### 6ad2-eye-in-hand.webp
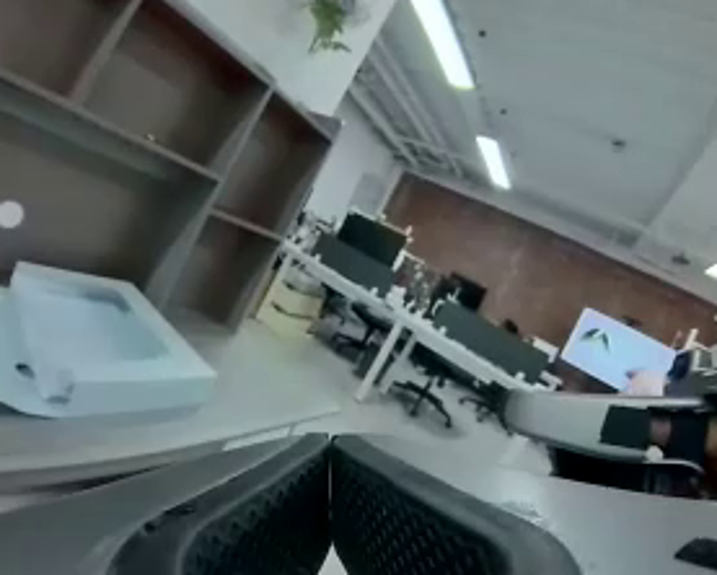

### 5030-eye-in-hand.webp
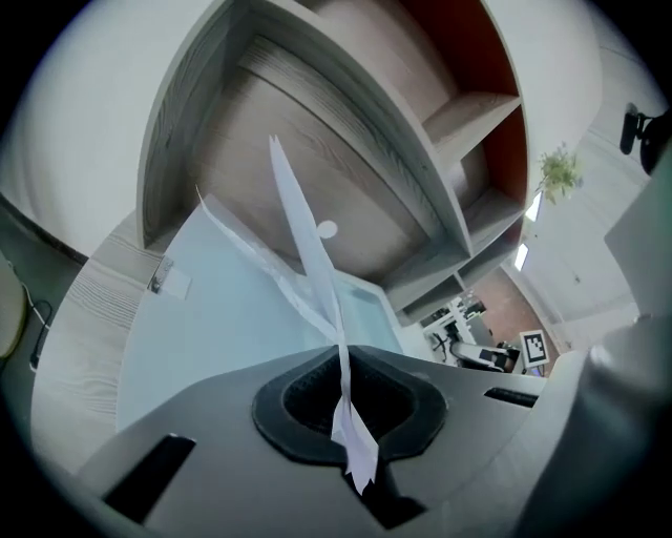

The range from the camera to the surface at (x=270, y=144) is 0.2 m.
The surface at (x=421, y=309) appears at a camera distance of 0.7 m.
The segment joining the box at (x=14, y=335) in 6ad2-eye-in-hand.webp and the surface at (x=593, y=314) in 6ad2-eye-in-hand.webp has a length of 4.9 m.
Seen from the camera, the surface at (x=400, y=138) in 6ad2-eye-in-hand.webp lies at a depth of 4.1 m.
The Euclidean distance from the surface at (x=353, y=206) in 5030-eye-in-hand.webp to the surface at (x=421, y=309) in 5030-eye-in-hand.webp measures 0.6 m.
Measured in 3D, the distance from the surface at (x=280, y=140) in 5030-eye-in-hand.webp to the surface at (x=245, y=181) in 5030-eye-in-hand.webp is 0.1 m.
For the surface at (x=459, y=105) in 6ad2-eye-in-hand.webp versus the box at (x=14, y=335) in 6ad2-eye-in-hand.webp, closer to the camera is the box at (x=14, y=335) in 6ad2-eye-in-hand.webp.
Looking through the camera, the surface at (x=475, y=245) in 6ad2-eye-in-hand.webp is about 4.8 m away.
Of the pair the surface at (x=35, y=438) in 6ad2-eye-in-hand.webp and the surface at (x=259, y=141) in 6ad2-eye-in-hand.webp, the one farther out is the surface at (x=259, y=141) in 6ad2-eye-in-hand.webp.
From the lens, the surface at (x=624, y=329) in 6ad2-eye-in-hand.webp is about 4.1 m away.
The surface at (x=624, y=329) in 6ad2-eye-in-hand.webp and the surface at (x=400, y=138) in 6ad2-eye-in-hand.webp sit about 3.3 m from each other.
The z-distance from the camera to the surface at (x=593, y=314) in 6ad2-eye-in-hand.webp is 4.2 m.
